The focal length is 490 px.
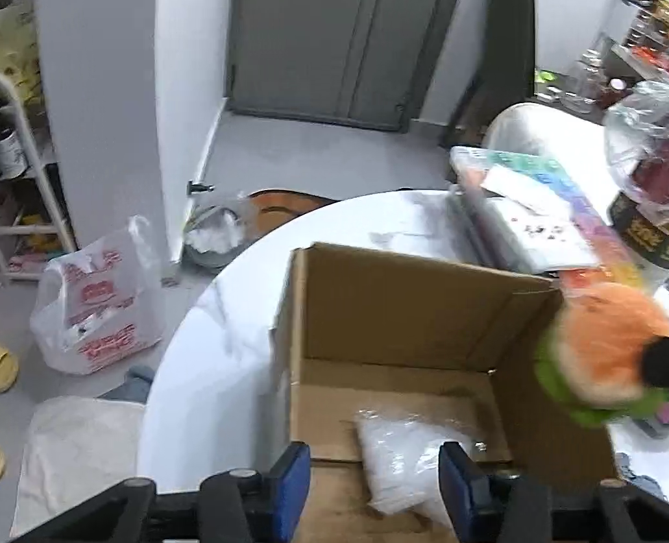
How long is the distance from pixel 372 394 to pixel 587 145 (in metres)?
1.21

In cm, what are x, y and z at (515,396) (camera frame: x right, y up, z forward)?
(11.4, -7.7, 28.3)

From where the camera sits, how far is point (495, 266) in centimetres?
38.4

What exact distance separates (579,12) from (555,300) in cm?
180.2

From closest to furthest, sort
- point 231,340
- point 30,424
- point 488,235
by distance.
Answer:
1. point 231,340
2. point 488,235
3. point 30,424

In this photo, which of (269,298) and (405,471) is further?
(269,298)

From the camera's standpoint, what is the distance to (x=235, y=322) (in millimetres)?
331

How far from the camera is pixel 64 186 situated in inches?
37.92

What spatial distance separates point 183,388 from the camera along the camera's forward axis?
0.949 feet

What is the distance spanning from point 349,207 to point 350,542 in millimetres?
290

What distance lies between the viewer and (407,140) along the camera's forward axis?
191.6cm

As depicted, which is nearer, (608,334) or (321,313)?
(608,334)

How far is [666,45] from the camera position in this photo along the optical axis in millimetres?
1372

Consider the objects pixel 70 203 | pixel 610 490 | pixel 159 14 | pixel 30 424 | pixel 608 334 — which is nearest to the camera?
pixel 610 490

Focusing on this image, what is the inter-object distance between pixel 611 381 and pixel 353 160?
5.428 ft

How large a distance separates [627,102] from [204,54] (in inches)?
47.06

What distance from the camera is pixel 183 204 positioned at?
1275mm

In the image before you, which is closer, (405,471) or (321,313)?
(405,471)

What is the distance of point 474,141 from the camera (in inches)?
64.27

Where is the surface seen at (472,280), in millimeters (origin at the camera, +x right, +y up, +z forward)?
(76, -4, 260)

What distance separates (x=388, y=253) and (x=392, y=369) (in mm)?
95

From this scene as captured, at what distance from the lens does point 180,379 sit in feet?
0.96

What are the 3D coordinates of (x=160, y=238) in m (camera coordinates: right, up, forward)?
(-0.420, 0.088, 1.116)
